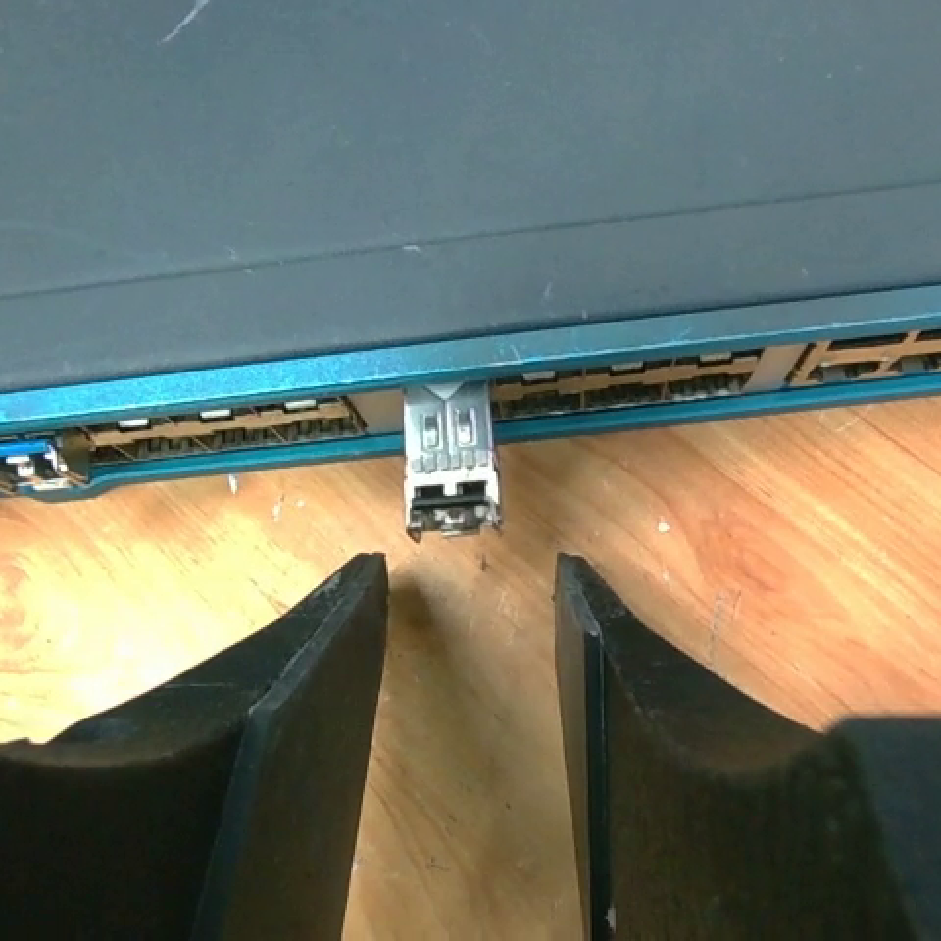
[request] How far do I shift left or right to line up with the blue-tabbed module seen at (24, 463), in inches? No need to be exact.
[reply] left 3
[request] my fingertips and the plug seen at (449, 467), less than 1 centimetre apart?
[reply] no
